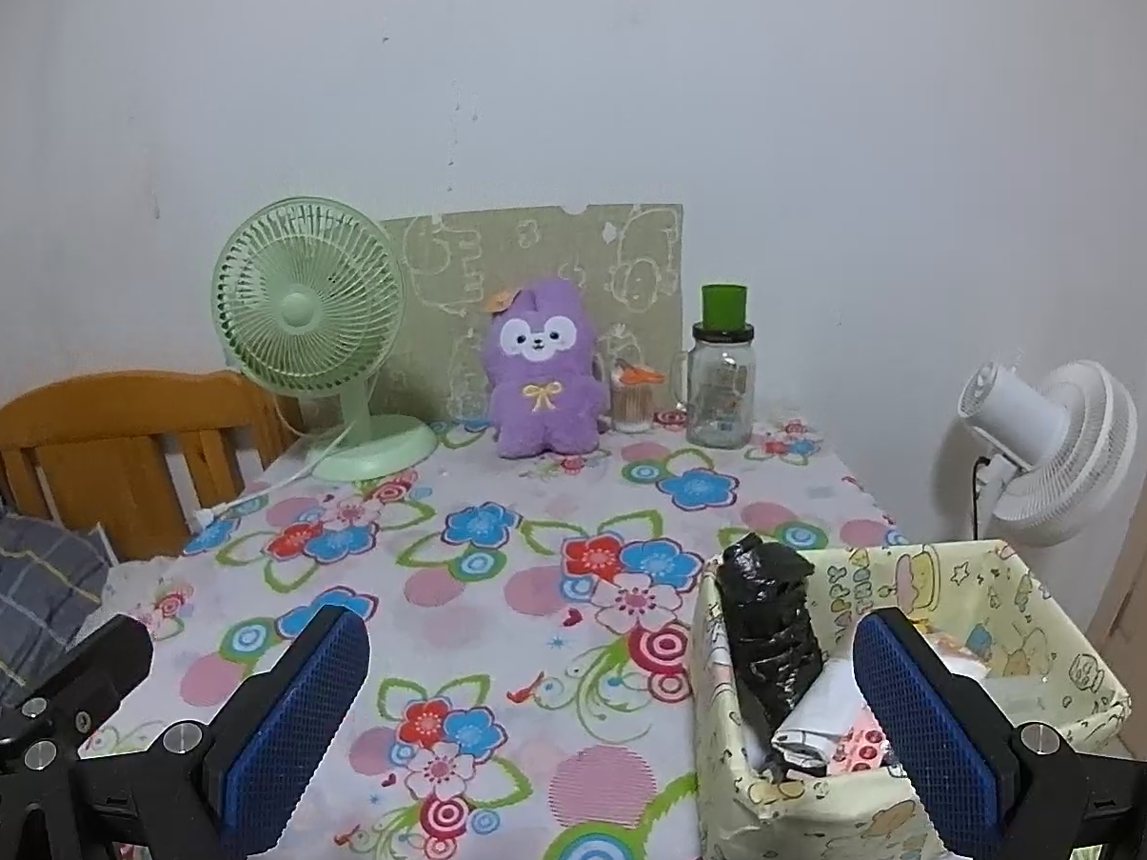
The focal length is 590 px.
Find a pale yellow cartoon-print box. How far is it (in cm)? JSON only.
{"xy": [824, 827], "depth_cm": 16.7}
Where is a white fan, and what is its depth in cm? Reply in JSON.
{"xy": [1048, 450], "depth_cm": 64.6}
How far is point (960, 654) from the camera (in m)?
0.243
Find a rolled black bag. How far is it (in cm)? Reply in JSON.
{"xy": [772, 636], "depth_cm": 27.1}
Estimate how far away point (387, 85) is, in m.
0.623
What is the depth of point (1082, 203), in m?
0.688
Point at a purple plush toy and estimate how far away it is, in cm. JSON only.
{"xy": [541, 371], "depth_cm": 66.4}
